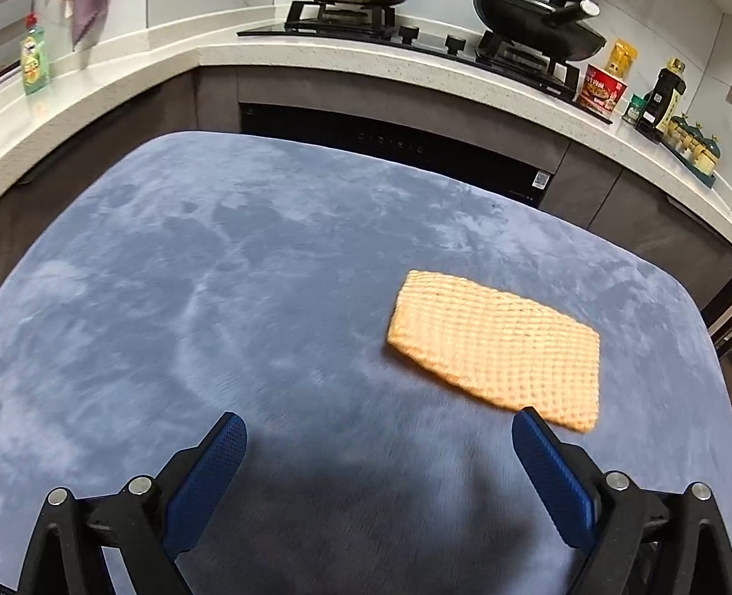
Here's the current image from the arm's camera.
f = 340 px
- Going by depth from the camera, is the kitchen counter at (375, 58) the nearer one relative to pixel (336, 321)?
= no
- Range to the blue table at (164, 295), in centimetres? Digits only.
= 17.7
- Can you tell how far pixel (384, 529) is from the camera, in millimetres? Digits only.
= 120
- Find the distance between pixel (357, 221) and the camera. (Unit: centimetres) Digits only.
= 24.2
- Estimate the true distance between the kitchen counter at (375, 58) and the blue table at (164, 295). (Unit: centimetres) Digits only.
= 46.5
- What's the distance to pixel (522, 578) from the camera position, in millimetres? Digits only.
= 106
